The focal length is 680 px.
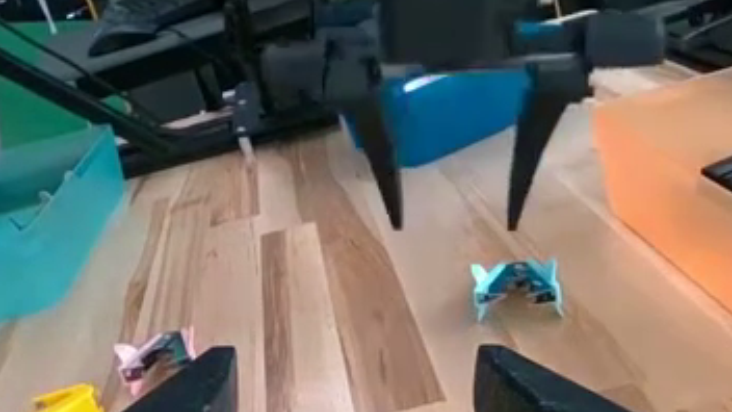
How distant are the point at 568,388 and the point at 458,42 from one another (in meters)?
0.215

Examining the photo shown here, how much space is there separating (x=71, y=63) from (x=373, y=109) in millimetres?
918

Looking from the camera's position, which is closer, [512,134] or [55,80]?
[512,134]

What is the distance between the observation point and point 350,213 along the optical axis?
20.78 inches

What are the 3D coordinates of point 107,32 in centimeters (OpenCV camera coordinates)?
(-43.6, -29.2, 111.6)

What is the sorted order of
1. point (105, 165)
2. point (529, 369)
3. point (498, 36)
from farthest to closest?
point (105, 165)
point (498, 36)
point (529, 369)

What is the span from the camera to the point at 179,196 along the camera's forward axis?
639mm

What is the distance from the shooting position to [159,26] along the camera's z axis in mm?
1153

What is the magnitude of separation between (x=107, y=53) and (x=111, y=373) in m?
0.843

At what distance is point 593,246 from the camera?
417 millimetres

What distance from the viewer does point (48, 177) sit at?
0.693 m

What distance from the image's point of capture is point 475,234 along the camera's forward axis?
1.511 feet

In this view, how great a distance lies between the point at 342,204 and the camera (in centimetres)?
54.6

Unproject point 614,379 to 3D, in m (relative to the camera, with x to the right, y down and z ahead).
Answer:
(0.113, 0.080, 0.314)

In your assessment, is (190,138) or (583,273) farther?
(190,138)

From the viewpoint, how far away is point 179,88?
44.65 inches

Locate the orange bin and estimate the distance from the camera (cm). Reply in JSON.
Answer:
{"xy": [706, 246], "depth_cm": 34.4}

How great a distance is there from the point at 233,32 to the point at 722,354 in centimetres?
52.9
